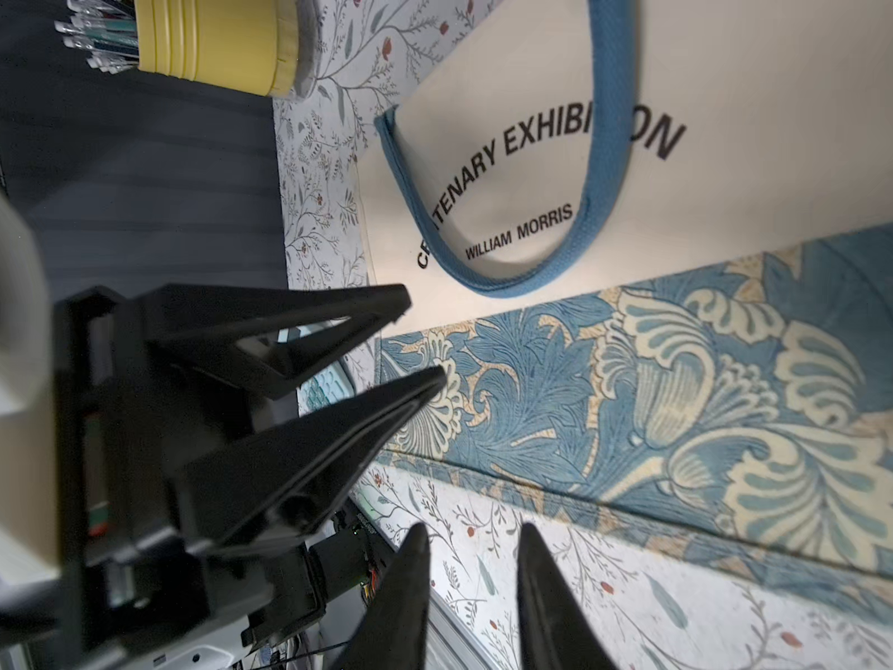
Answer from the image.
### If the camera stays put, does the canvas bag at (x=824, y=117) need to go right or left to end up horizontally centred?
left

### Getting the canvas bag at (x=824, y=117) to the blue handle means moving it which way on screen, right or left?
left

### Would moving the gripper ahead by 4 centimeters leave its fingertips short of the canvas bag at (x=824, y=117)? Write 1 for yes and 0 for no.
1

### Would the fingertips undershoot the blue handle if the gripper advanced 9 centimeters? Write 1 for yes and 0 for no.
1

